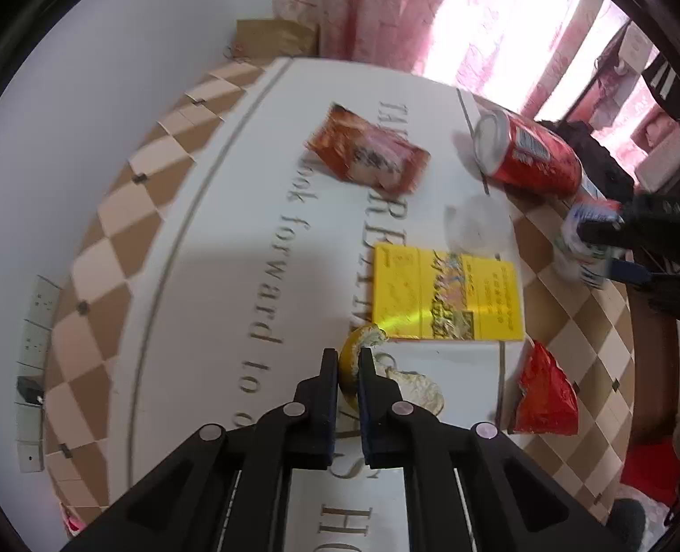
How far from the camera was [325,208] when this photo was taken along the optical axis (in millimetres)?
177

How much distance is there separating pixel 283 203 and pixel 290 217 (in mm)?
12

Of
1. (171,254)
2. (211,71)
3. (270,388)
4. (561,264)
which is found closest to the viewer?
(270,388)

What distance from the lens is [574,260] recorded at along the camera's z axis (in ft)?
0.554

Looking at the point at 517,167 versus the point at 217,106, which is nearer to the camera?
the point at 517,167

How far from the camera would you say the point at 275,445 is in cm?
5.7

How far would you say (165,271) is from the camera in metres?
0.149

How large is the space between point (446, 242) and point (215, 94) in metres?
0.291

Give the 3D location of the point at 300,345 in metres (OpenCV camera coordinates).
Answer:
(-0.021, 0.037, 0.140)

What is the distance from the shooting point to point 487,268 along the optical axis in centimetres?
15.8

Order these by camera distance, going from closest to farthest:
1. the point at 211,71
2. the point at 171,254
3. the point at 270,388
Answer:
the point at 270,388
the point at 171,254
the point at 211,71

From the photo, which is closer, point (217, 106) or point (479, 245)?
point (479, 245)

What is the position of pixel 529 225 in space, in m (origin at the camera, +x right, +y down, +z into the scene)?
(0.164, -0.046, 0.190)

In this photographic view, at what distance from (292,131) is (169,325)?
181mm

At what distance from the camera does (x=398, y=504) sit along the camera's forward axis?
0.104 m

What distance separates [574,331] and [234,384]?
0.247 meters

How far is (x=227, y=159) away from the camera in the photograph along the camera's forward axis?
0.191 metres

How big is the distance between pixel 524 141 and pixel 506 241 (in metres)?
0.084

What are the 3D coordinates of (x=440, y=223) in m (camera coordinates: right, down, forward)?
(0.070, -0.037, 0.179)

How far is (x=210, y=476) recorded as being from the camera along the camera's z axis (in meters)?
0.045

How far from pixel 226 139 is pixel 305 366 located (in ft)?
0.649

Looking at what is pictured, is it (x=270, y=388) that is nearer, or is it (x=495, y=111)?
(x=270, y=388)

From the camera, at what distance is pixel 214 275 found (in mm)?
151
